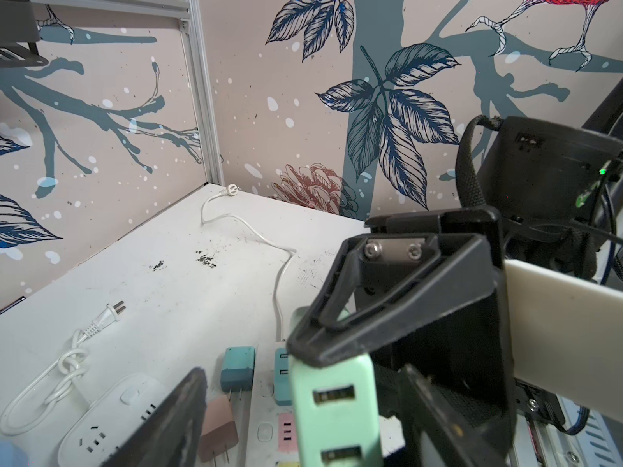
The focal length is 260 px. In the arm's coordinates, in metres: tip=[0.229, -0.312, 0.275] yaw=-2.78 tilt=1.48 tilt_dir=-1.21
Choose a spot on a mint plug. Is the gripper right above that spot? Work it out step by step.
Mint plug: at (333, 408)
Where the gripper would land: (298, 379)
Gap right in the image ≈ 0.010 m
Gap up in the image ≈ -0.014 m
Image right, in the arm's axes = (cos(yaw), sin(yaw)) = (cos(-2.78), sin(-2.78)) = (-0.935, -0.354)
Image up, in the arm's axes = (-sin(yaw), cos(yaw)) = (0.354, -0.935)
Move = gap right × image right + gap up × image up = 0.010 × (-0.935, -0.354) + (-0.014) × (0.354, -0.935) = (-0.014, 0.010) m
Target = tip + move = (0.229, -0.312) + (-0.014, 0.010) = (0.215, -0.302) m
Length of the move = √((-0.014)² + 0.010²) = 0.017 m
Lined up (within 0.02 m)? 0.017 < 0.02, so yes
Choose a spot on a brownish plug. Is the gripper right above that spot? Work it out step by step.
Brownish plug: at (218, 428)
Where the gripper would land: (298, 379)
Gap right in the image ≈ -0.088 m
Gap up in the image ≈ 0.082 m (as if seen from straight overhead; perspective puts the point's pixel below the landing spot)
Image right, in the arm's axes = (cos(yaw), sin(yaw)) = (cos(-2.78), sin(-2.78)) = (-0.935, -0.354)
Image up, in the arm's axes = (-sin(yaw), cos(yaw)) = (0.354, -0.935)
Move = gap right × image right + gap up × image up = -0.088 × (-0.935, -0.354) + 0.082 × (0.354, -0.935) = (0.111, -0.046) m
Target = tip + move = (0.229, -0.312) + (0.111, -0.046) = (0.340, -0.358) m
Length of the move = √(0.111² + (-0.046)²) = 0.120 m
Lined up (within 0.02 m)? 0.120 ≥ 0.02, so no
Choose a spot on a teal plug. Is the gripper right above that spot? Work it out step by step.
Teal plug: at (238, 366)
Where the gripper would land: (298, 379)
Gap right in the image ≈ -0.077 m
Gap up in the image ≈ 0.148 m
Image right, in the arm's axes = (cos(yaw), sin(yaw)) = (cos(-2.78), sin(-2.78)) = (-0.935, -0.354)
Image up, in the arm's axes = (-sin(yaw), cos(yaw)) = (0.354, -0.935)
Move = gap right × image right + gap up × image up = -0.077 × (-0.935, -0.354) + 0.148 × (0.354, -0.935) = (0.124, -0.111) m
Target = tip + move = (0.229, -0.312) + (0.124, -0.111) = (0.353, -0.423) m
Length of the move = √(0.124² + (-0.111)²) = 0.166 m
Lined up (within 0.02 m)? 0.166 ≥ 0.02, so no
